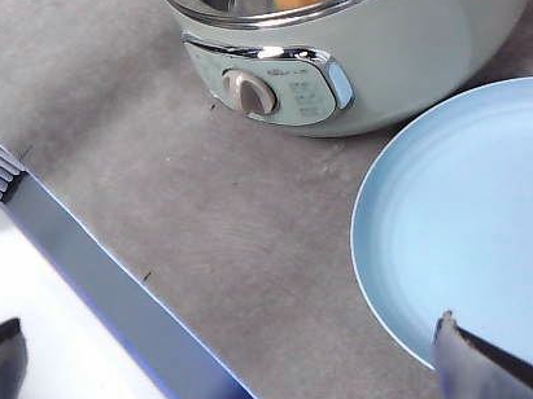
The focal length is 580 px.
left or right from the fingertips to the blue plate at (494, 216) ... Right.
fingertip plane to the blue plate ... 22.1 cm.
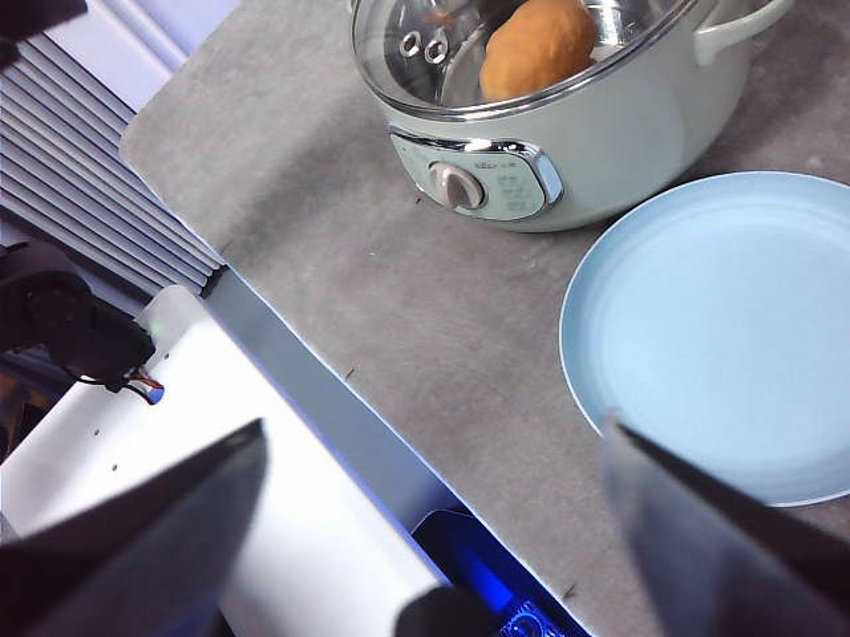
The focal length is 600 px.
left or right from the fingertips to the blue plate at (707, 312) ... Right.
fingertip plane to the lid at (417, 47) ... 36.1 cm.
